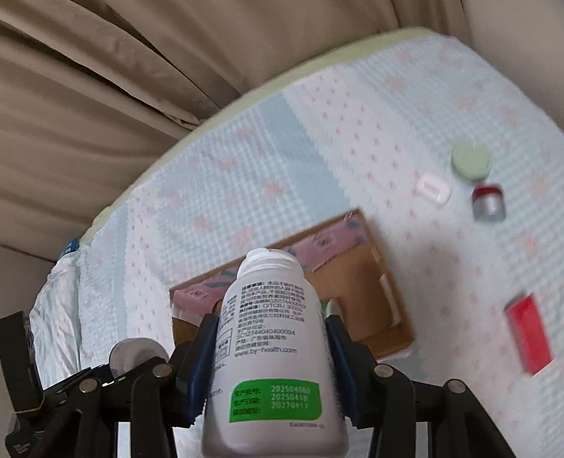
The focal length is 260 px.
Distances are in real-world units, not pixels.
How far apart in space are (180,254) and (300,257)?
30.4 centimetres

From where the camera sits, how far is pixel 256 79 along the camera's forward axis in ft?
2.134

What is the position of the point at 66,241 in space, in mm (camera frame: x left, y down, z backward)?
(1019, 27, -911)

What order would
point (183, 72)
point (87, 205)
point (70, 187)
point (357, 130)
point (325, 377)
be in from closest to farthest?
point (325, 377) → point (357, 130) → point (183, 72) → point (70, 187) → point (87, 205)

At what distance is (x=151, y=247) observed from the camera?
1.918 ft

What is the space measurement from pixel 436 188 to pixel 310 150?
0.240 m

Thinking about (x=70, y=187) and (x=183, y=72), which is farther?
(x=70, y=187)

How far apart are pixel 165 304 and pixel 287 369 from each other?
511mm

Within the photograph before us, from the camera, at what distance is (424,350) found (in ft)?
0.904

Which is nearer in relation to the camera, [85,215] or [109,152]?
[109,152]

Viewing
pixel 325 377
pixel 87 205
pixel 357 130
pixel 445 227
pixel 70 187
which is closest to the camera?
pixel 325 377

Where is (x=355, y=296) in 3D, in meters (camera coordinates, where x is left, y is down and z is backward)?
(-0.104, 0.094, -0.346)

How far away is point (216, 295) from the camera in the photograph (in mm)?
407

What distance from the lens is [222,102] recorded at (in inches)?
31.04

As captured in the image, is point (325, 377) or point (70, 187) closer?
point (325, 377)

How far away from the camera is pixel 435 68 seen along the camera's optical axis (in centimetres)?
41.6

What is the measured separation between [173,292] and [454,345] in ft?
1.384

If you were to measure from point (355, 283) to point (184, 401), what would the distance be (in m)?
0.323

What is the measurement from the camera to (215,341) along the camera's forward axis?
92 mm

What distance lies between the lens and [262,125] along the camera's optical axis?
1.834ft

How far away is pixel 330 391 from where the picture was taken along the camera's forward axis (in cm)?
7.0

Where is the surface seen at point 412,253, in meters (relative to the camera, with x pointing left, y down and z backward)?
(-0.185, 0.030, -0.333)

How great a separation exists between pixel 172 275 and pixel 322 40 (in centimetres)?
70.4
